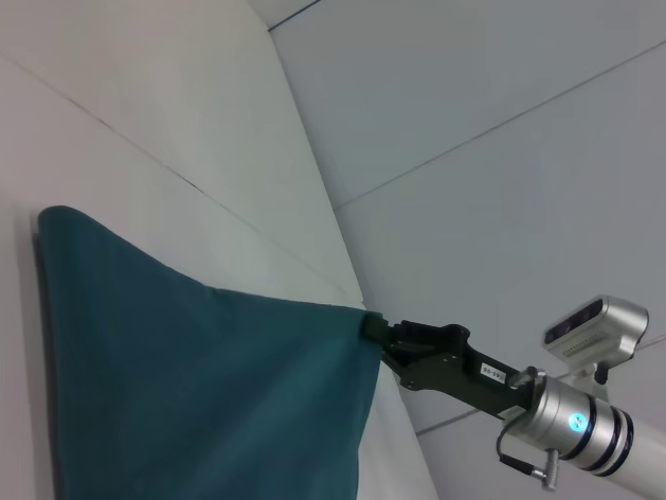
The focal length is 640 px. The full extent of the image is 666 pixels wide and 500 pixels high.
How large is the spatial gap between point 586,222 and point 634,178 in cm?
8.9

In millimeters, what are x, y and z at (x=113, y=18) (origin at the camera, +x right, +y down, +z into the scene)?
(-192, -203, 570)

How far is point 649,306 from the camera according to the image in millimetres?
860

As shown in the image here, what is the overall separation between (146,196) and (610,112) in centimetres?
73.4

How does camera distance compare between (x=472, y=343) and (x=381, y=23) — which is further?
(x=381, y=23)

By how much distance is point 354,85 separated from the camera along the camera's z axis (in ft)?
3.678

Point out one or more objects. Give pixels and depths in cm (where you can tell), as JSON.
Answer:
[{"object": "shirt", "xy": [193, 398]}, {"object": "table", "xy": [226, 123], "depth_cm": 73.5}]

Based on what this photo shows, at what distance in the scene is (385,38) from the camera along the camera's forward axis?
112.1 cm

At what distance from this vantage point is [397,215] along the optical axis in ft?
3.378

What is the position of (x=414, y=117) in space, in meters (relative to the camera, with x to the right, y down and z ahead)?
(0.134, -0.218, 1.064)

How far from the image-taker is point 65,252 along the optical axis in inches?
13.24

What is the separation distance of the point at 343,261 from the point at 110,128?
539mm

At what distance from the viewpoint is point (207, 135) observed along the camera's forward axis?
657 mm

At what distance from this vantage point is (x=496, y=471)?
0.875 meters

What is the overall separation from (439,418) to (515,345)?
14.8 cm

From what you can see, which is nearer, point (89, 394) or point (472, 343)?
point (89, 394)

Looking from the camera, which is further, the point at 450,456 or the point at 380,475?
the point at 450,456

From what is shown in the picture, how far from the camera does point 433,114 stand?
1053mm
